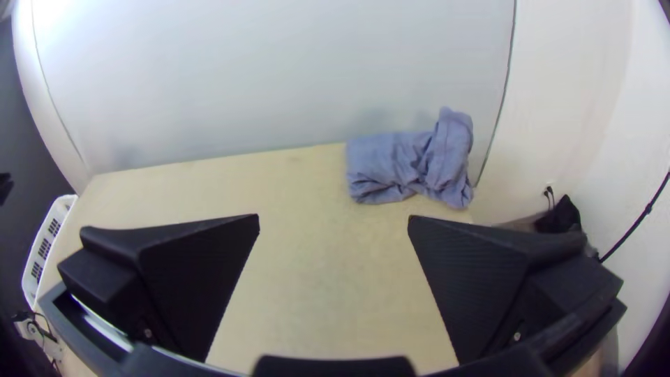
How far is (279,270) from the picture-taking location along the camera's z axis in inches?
12.84

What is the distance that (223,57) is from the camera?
515mm

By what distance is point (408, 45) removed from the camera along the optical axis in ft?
1.680

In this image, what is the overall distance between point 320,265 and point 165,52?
25.31 inches

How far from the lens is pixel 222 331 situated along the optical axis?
0.248 metres

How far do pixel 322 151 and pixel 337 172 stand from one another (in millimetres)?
77

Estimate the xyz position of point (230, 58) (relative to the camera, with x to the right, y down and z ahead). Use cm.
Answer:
(-26.2, -25.2, 52.0)

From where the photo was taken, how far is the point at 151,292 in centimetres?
3.9

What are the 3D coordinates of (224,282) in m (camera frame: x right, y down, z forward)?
(-0.040, 0.044, 0.071)

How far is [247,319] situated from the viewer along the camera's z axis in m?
0.266

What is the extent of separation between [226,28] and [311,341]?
2.076 ft

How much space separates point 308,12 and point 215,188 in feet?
1.446

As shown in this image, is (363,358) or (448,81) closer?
(363,358)

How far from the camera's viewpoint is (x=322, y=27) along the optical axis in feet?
1.595

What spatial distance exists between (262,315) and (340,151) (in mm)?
363

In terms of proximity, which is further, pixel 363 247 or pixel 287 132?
pixel 287 132

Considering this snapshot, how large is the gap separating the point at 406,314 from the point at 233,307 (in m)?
0.243

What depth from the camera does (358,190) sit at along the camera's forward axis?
39.8 centimetres

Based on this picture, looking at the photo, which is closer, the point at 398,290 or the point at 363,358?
the point at 363,358

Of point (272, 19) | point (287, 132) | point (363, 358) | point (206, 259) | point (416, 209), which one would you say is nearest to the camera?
point (206, 259)

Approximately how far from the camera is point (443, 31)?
48.3 cm

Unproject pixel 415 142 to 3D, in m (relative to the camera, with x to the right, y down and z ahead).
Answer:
(0.151, -0.034, 0.435)

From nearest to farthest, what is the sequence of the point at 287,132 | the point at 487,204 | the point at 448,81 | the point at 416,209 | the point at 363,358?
the point at 363,358
the point at 416,209
the point at 448,81
the point at 287,132
the point at 487,204
